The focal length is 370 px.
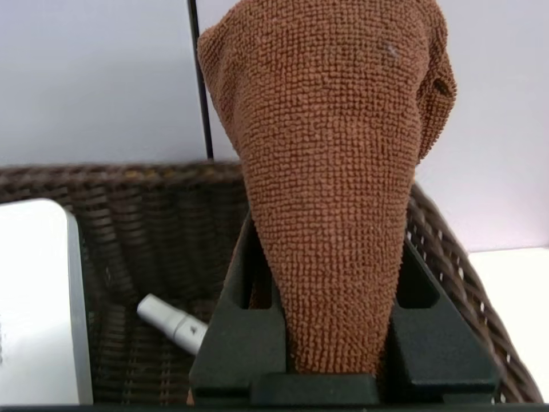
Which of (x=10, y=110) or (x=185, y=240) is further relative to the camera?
(x=185, y=240)

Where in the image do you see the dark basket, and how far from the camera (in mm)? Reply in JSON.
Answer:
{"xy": [150, 229], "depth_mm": 222}

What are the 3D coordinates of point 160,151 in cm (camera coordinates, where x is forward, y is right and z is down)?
(20.9, -6.3, -3.0)

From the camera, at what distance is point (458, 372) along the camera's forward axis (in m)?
0.064

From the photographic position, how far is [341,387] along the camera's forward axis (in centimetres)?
6.1

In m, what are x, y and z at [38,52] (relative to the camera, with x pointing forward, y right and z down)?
(0.168, -0.106, -0.069)

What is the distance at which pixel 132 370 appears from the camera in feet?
0.717

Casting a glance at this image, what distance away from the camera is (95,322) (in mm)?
241

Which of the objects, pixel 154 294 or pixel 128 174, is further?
pixel 154 294

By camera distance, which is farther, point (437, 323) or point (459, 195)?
point (459, 195)

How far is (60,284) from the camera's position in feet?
0.578

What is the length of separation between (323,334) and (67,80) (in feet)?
0.572

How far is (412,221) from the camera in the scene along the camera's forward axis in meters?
0.191

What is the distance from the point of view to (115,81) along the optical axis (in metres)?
0.180

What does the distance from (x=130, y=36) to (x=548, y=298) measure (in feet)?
1.087

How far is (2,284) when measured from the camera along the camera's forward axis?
173 millimetres

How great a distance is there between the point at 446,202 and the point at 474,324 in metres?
0.131

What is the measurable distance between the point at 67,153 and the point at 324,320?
0.190 m
